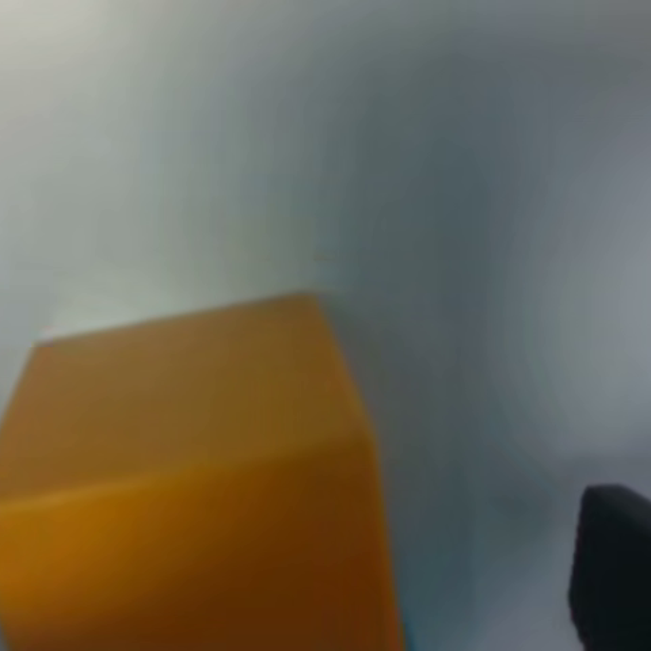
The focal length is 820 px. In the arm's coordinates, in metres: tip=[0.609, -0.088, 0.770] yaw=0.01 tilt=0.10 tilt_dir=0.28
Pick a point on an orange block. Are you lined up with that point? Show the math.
Orange block: at (176, 494)
Spot straight below the gripper: (246, 532)
Offset right in the image ~ -0.012 m
Offset up in the image ~ 0.021 m
Image right, in the arm's axes = (cos(yaw), sin(yaw)) = (cos(0.01), sin(0.01)) = (1.000, 0.010)
Image up, in the arm's axes = (-sin(yaw), cos(yaw)) = (-0.010, 1.000)
Move = offset right * image right + offset up * image up = -0.012 * (1.000, 0.010) + 0.021 * (-0.010, 1.000) = (-0.012, 0.021) m
New position = tip + move = (0.609, -0.088) + (-0.012, 0.021) = (0.597, -0.067) m
Distance to move = sqrt((-0.012)**2 + 0.021**2) = 0.024 m
Lined up (within 0.02 m)? 0.024 >= 0.02, so no
